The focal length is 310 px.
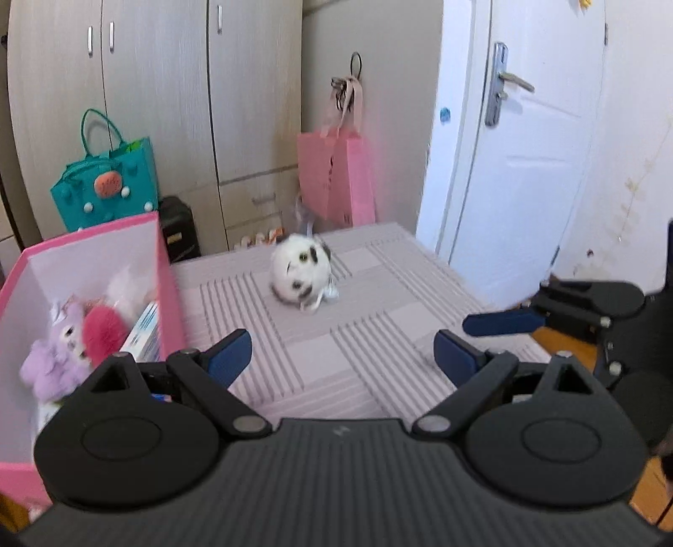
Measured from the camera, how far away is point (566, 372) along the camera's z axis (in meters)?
0.07

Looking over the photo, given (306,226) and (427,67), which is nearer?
(427,67)

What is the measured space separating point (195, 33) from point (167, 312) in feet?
3.13

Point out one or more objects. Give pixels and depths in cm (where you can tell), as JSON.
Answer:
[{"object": "pink fluffy toy", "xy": [103, 337], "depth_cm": 20.9}, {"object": "striped tablecloth", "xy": [370, 337], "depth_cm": 34.0}, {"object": "white door", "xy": [526, 147], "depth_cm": 77.5}, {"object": "pink paper bag", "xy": [337, 177], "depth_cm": 87.0}, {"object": "purple plush", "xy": [59, 349]}, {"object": "teal handbag", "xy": [105, 189], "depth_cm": 63.6}]

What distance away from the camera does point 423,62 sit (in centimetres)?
57.0

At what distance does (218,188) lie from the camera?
1.06 meters

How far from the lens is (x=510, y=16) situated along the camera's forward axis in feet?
1.67

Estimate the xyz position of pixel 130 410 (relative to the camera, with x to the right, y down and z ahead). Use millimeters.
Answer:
(-50, 35, 56)

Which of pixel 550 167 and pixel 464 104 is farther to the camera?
pixel 550 167

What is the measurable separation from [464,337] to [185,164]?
99.6 cm

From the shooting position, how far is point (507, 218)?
0.90m

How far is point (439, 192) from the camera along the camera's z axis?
724 mm

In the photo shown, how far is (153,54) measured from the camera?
0.68 metres

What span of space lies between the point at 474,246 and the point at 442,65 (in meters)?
0.55

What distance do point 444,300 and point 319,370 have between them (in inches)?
7.61

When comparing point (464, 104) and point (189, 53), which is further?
point (189, 53)

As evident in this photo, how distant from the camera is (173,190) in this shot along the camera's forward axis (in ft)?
3.16

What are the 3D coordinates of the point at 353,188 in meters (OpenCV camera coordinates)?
(0.036, -0.192, 0.825)
